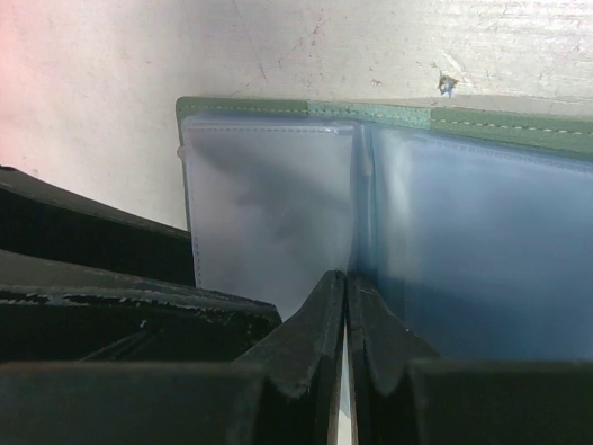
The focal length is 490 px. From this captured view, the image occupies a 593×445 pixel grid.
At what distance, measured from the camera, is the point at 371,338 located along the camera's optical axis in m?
0.090

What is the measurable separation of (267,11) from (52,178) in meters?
0.187

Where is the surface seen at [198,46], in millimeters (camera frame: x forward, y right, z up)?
(170, -33, 60)

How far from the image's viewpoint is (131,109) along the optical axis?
20.9 cm

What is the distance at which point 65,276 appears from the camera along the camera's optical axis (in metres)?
0.112

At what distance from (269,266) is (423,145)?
0.198ft

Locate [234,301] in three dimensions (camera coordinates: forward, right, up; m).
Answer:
(0.127, -0.015, -0.020)

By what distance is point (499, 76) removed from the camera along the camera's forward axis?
10.5 centimetres

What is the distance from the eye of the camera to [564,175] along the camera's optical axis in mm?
94

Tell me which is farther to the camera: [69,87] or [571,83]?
[69,87]

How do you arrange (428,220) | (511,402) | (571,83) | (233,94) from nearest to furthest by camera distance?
(511,402)
(571,83)
(428,220)
(233,94)

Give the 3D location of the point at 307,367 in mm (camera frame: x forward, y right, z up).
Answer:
(76, 2, -23)

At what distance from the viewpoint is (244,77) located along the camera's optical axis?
0.159 meters

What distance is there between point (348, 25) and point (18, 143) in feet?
0.788

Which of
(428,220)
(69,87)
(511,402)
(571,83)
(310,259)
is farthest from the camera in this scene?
(69,87)

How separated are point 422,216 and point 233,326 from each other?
0.179 ft

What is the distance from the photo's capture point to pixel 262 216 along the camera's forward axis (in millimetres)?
143

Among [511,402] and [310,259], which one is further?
[310,259]

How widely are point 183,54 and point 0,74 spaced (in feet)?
0.532

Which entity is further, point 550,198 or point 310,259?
point 310,259

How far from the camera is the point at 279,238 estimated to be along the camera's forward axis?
144mm

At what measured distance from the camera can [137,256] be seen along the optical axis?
0.149 meters

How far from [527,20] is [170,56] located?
12.6 centimetres
